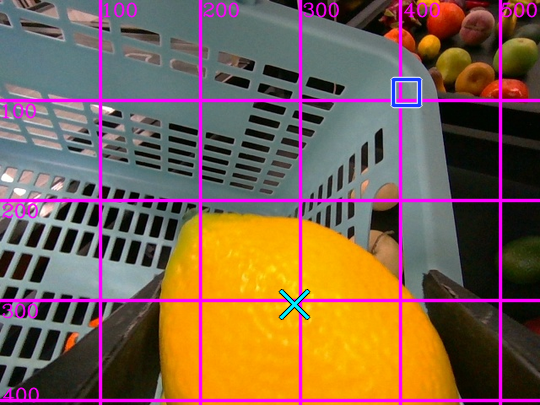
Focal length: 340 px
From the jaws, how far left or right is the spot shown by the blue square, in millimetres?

70 millimeters to the right

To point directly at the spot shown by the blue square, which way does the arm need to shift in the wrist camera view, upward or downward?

up

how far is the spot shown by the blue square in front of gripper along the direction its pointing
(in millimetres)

125 millimeters

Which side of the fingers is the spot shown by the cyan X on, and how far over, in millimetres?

3 millimeters to the left

